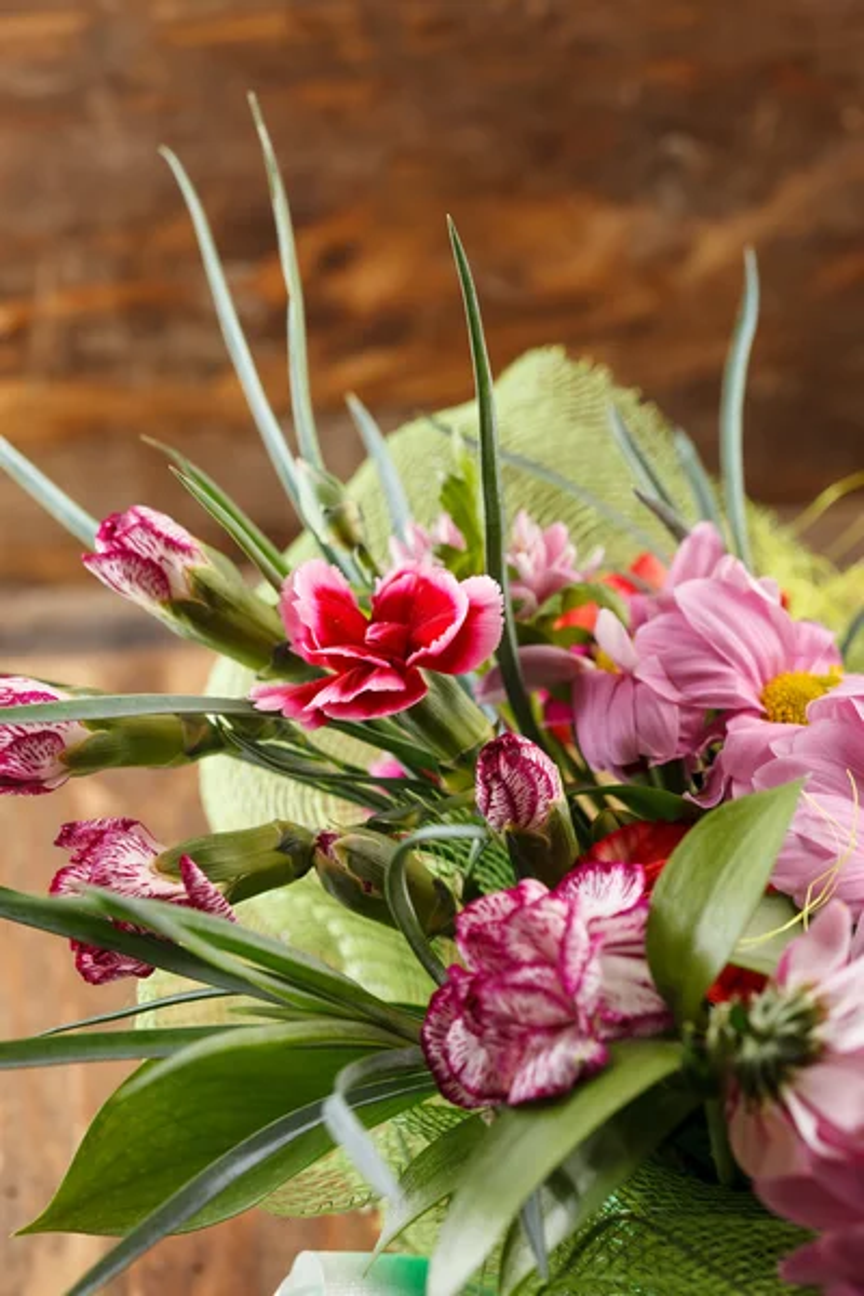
Query: which is deeper the flower bud seen at 184,586 or the green foliage seen at 713,893
Result: flower bud
Query: Relative to the camera, is the point at 664,642 nearer than the point at 633,955? Write 1 for yes and 0 for no.
Result: 0
Query: What's the as-the-crow-flies distance from the flower bud seen at 184,586 to the pink and white carnation seen at 379,640? (Unit: inches) Just the number.
Result: 1.9
Query: Is the unopened bud seen at 247,858 at less than 10 inches from the camera? Write 1 for yes and 0 for no.
Result: 0
Query: Estimate depth: the point at 361,1016. (Unit: inches) Just the number.
Result: 17.8
Query: Can you tell how far the green leaf seen at 493,497 is from the camera? (Unit: inches) Just the number.
Result: 18.9
Query: What's the depth of the pink and white carnation seen at 379,640 in this frame? (Unit: inches) Just the number.
Result: 18.1
